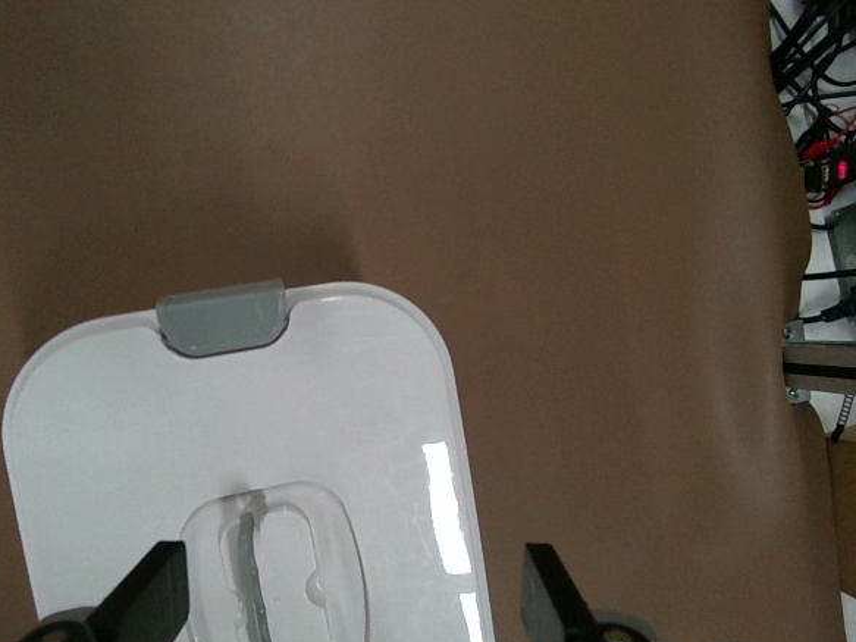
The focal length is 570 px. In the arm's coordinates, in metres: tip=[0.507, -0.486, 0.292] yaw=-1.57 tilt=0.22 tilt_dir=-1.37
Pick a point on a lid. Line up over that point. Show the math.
Lid: at (303, 462)
Where the gripper would land: (314, 462)
Offset right in the picture ≈ -0.007 m
Offset up in the picture ≈ 0.001 m
Picture right, in the arm's axes = (cos(yaw), sin(yaw)) = (cos(-1.57), sin(-1.57)) = (0.001, -1.000)
Picture up, in the arm's axes = (-sin(yaw), cos(yaw)) = (1.000, 0.001)
Move = offset right × picture right + offset up × picture up = -0.007 × (0.001, -1.000) + 0.001 × (1.000, 0.001) = (0.001, 0.007) m
Goal = tip + move = (0.507, -0.486) + (0.001, 0.007) = (0.508, -0.479) m
Distance to move = √(0.001² + 0.007²) = 0.007 m
Lined up to begin with (within 0.02 m)? 0.007 < 0.02, so yes
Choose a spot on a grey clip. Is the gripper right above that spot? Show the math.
Grey clip: at (215, 322)
Where the gripper would land: (314, 462)
Offset right in the picture ≈ -0.049 m
Offset up in the picture ≈ 0.077 m
Picture right, in the arm's axes = (cos(yaw), sin(yaw)) = (cos(-1.57), sin(-1.57)) = (0.001, -1.000)
Picture up, in the arm's axes = (-sin(yaw), cos(yaw)) = (1.000, 0.001)
Move = offset right × picture right + offset up × picture up = -0.049 × (0.001, -1.000) + 0.077 × (1.000, 0.001) = (0.077, 0.049) m
Goal = tip + move = (0.507, -0.486) + (0.077, 0.049) = (0.584, -0.437) m
Distance to move = √(0.077² + 0.049²) = 0.091 m
Lined up (within 0.02 m)? 0.091 ≥ 0.02, so no
